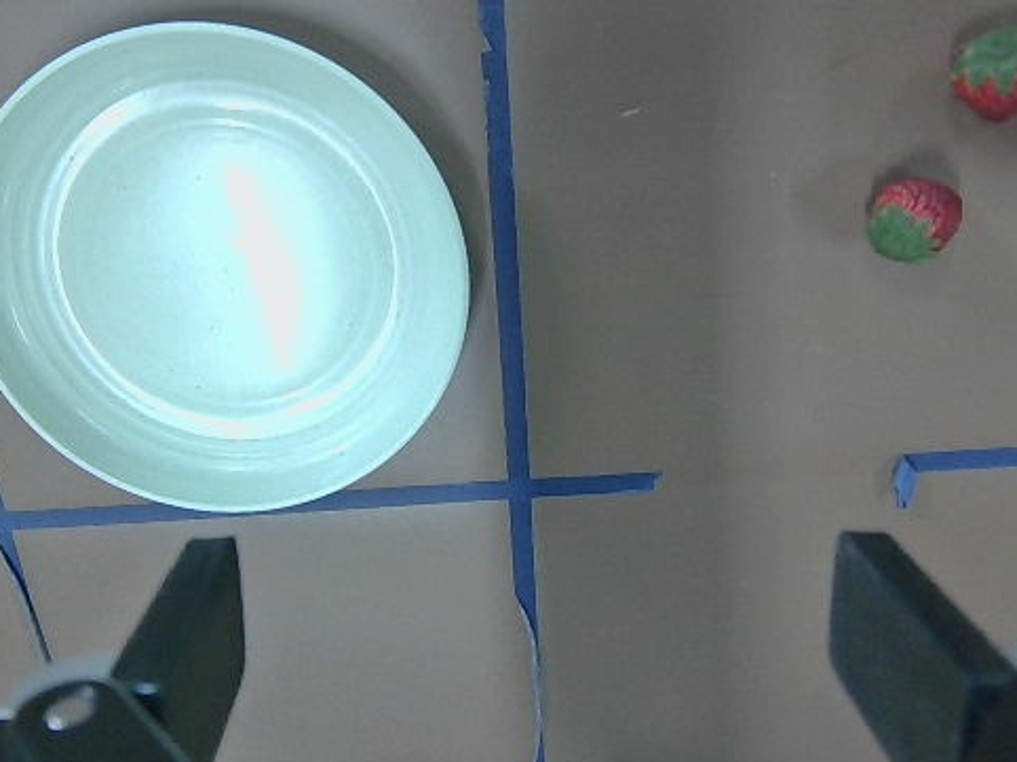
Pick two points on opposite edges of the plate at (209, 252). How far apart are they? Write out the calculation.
Real size ~ 19.6 cm
Edge pixels: (210, 24), (210, 509)
Apparent size = 509 - 24 = 485 px
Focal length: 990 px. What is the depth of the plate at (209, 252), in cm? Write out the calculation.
Depth = focal length * real size / apparent size = 990 * 19.6 / 485 = 40.0 cm
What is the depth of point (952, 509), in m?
0.44
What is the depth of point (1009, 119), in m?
0.38
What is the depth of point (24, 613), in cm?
46.7
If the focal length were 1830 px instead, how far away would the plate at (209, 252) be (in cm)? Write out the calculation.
Depth = focal length * real size / apparent size = 1830 * 19.6 / 485 = 74.0 cm
